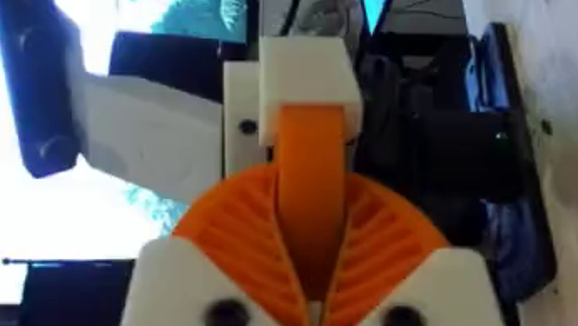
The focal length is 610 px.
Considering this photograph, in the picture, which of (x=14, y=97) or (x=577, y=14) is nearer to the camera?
(x=14, y=97)

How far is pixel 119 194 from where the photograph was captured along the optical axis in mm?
2849

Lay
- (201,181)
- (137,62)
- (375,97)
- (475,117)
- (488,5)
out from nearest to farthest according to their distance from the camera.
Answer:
(201,181), (137,62), (375,97), (475,117), (488,5)

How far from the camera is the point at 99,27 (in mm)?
3358

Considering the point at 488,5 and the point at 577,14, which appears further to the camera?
the point at 488,5

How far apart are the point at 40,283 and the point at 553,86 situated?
2.072 meters

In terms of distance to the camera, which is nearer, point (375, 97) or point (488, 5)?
point (375, 97)

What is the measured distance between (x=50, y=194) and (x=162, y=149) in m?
2.704

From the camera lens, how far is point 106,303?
209.4 cm

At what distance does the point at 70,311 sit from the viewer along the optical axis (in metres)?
2.070

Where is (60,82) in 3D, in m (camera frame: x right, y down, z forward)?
(-0.115, -0.041, 0.312)

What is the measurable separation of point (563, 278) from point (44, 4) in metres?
0.322

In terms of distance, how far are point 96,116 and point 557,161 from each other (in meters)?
0.269

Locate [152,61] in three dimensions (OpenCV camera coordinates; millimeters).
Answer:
(-75, -57, 341)

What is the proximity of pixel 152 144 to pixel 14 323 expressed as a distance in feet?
8.189

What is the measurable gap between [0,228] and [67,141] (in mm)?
2659

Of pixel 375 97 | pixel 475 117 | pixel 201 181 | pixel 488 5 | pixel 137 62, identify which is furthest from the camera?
pixel 488 5

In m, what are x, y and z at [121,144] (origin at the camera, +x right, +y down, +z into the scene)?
(-0.086, -0.010, 0.318)

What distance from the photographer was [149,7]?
336.5 cm

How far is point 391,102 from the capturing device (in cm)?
37.3

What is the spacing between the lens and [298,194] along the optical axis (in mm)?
150

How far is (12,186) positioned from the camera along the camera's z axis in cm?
280.5

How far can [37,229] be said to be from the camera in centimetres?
272.6
